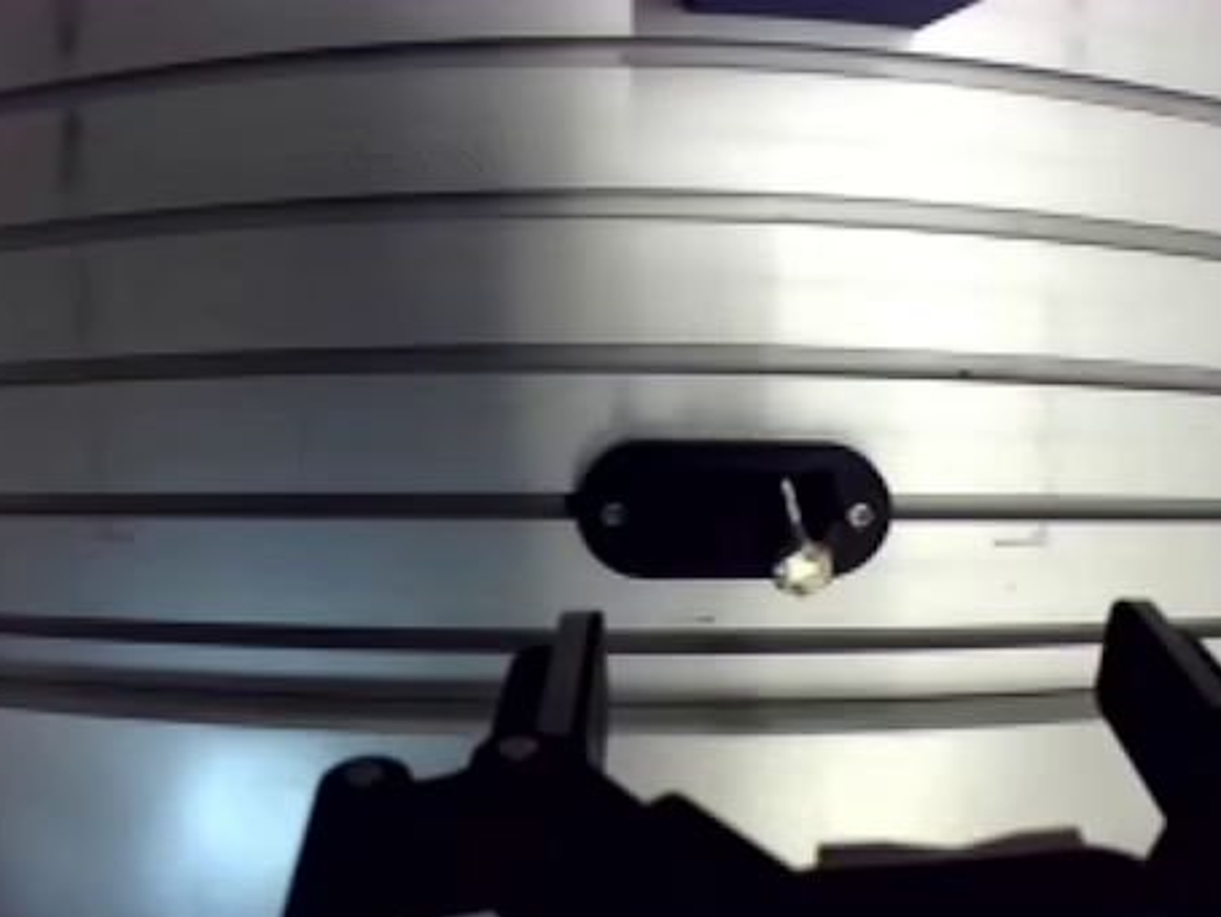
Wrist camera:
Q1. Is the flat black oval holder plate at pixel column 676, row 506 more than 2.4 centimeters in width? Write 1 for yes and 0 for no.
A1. 1

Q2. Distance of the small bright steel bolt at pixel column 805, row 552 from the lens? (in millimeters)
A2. It's roughly 302 millimeters from the lens.

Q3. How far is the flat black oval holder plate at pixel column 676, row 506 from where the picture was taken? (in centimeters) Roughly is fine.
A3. I'd say 34 centimeters.

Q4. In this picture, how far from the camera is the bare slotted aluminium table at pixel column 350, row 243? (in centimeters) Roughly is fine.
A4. It's roughly 32 centimeters from the lens.

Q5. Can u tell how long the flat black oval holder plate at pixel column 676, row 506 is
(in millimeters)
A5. About 108 millimeters, I think.

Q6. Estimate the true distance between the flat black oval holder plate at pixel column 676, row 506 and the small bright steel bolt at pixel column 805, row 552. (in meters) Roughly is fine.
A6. Approximately 0.05 meters.

